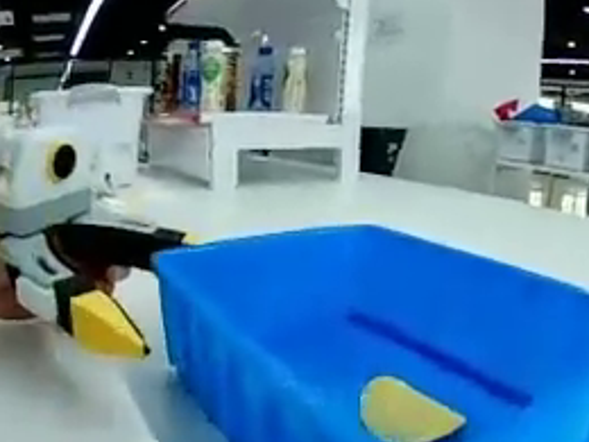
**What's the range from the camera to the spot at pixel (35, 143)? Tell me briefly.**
The depth is 0.27 meters.

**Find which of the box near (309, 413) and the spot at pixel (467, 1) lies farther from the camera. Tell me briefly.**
The spot at pixel (467, 1) sits farther back.

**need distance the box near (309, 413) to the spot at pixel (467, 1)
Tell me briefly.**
roughly 3.06 meters

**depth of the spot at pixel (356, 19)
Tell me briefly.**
1.12 meters, roughly.

